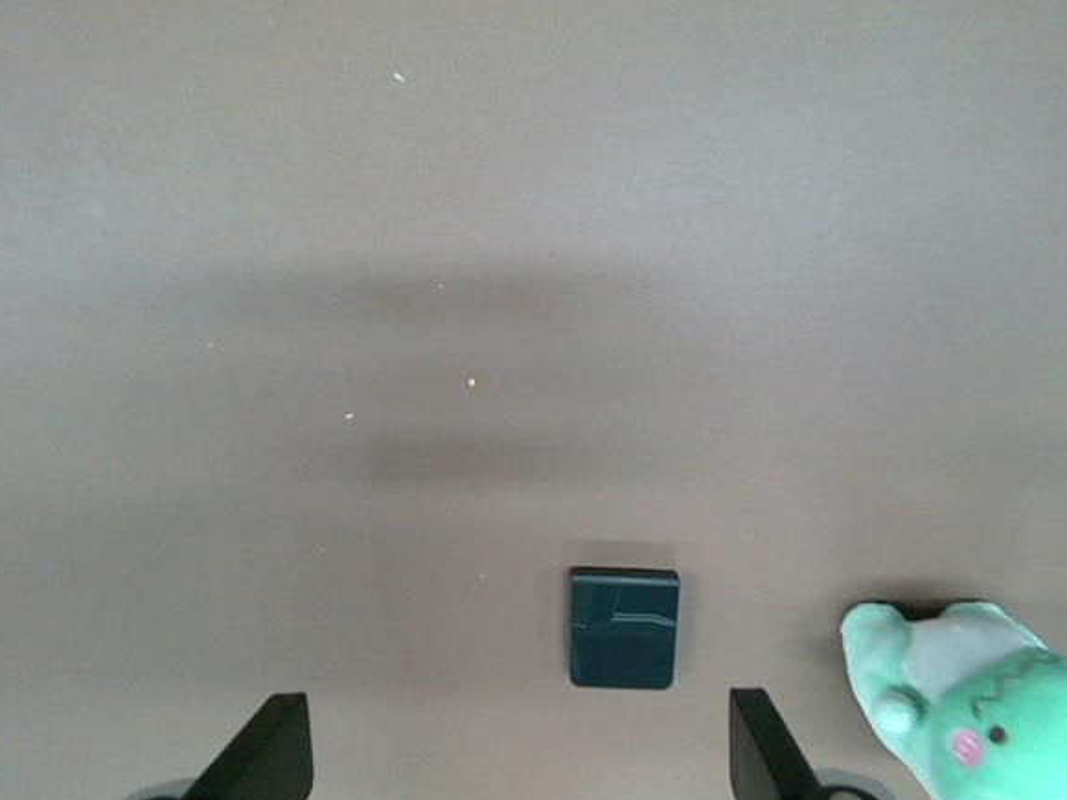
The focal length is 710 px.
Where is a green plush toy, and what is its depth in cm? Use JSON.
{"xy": [1003, 727], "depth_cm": 32.3}
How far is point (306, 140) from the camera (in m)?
0.413
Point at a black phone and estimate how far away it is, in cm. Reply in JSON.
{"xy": [622, 629], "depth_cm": 47.4}
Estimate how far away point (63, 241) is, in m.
0.437
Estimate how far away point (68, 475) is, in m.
0.479
